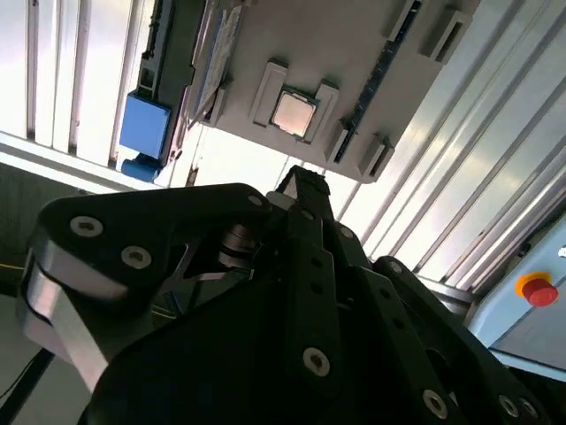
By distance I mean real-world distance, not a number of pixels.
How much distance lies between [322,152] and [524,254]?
0.25m

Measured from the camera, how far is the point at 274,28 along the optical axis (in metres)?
0.28

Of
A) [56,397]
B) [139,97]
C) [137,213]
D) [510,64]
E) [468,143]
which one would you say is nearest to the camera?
[137,213]

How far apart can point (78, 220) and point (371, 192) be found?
32.4cm

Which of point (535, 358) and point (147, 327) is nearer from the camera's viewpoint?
point (147, 327)

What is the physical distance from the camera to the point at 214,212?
9.7cm

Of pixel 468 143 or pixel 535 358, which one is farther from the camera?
pixel 535 358

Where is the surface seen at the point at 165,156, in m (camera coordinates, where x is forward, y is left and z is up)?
(0.180, 0.059, 0.028)

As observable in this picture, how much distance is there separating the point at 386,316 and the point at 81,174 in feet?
1.22

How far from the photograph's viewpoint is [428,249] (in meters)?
0.40

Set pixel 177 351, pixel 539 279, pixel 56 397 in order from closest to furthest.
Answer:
pixel 177 351 → pixel 539 279 → pixel 56 397

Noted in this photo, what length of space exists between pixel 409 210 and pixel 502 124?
11.8 centimetres

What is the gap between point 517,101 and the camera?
0.31m

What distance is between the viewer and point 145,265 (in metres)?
0.07

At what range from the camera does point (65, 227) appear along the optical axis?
2.77 inches

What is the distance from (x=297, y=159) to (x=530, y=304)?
287 millimetres

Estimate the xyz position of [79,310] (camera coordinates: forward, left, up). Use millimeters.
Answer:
(67, 39, -19)

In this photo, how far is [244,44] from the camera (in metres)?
0.28

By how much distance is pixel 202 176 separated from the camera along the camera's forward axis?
36.3 centimetres

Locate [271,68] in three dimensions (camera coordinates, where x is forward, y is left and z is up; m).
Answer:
(0.287, 0.008, 0.116)

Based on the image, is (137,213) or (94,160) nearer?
(137,213)

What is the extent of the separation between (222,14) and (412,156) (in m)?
0.23

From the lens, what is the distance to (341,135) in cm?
30.2
